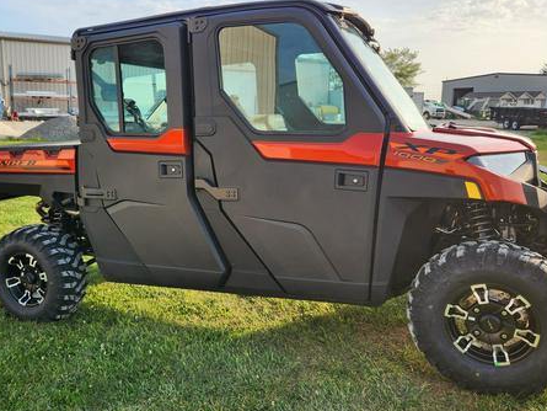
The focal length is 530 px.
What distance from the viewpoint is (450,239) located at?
360 cm

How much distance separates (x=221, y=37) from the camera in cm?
344

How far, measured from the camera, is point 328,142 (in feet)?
10.6

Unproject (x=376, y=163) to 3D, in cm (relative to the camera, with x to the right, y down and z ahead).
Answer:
(60, -25, 317)

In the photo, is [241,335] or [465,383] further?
[241,335]

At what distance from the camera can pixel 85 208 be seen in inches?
156

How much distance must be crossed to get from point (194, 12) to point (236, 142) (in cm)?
93

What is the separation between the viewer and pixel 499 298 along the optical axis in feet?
10.3

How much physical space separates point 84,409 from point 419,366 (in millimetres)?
2113

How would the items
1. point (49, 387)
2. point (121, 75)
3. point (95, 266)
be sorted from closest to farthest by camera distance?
point (49, 387) < point (121, 75) < point (95, 266)

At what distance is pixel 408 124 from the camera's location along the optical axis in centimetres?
328

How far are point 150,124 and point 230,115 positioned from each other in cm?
64

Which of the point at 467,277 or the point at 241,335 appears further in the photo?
the point at 241,335

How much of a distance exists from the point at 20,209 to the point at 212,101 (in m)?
6.34

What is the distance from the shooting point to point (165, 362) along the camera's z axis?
344 centimetres

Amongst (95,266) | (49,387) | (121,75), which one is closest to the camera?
(49,387)

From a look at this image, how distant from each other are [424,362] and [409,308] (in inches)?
22.2

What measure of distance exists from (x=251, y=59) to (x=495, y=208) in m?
1.85

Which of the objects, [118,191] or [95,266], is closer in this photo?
[118,191]

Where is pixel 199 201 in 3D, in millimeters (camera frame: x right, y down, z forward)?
(-512, -30, 3613)

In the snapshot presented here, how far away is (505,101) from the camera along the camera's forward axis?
39.5 m

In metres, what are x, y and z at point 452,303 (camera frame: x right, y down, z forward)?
(1.04, 0.57, 3.16)

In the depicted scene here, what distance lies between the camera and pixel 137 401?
2975mm
